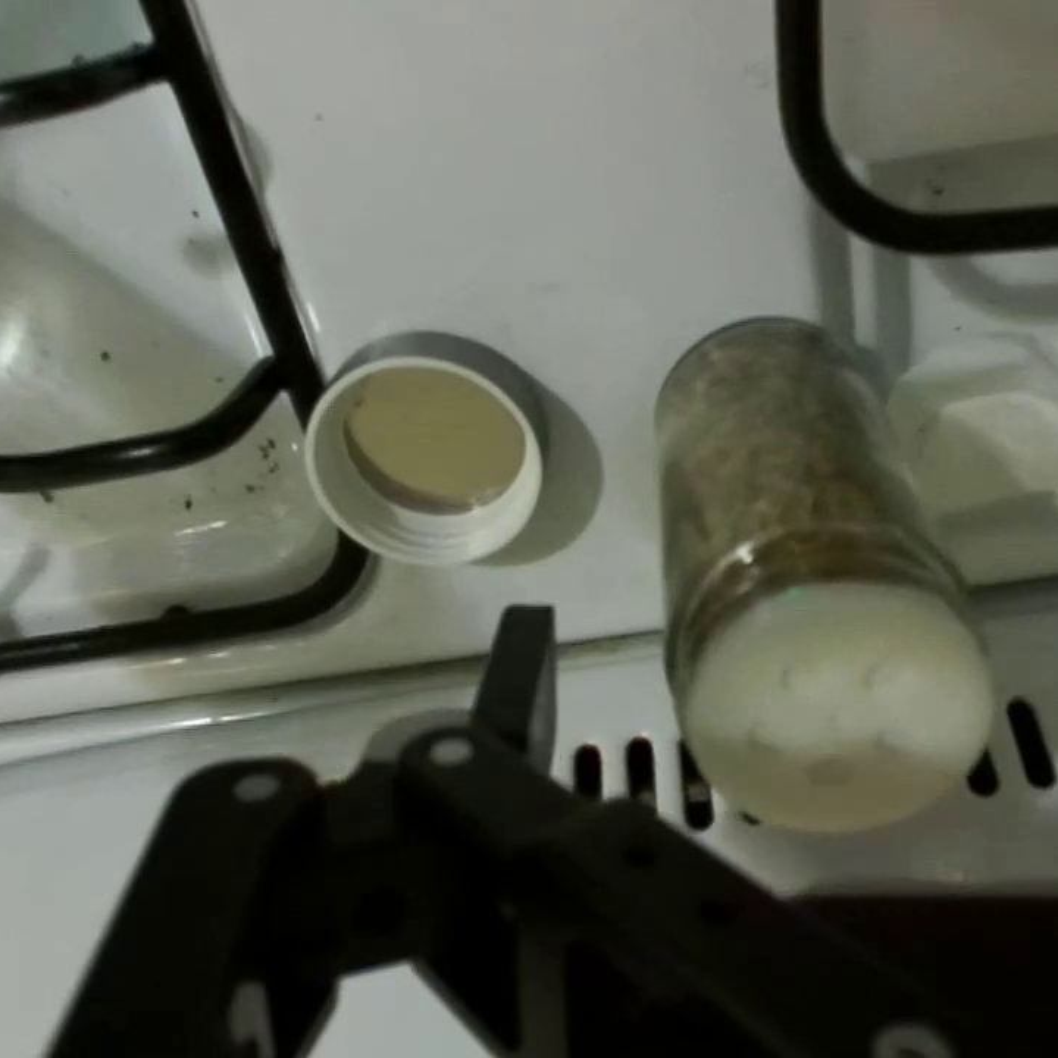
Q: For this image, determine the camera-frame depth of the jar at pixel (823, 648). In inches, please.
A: 5.3 inches.
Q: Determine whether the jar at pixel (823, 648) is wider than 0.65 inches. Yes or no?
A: Yes.
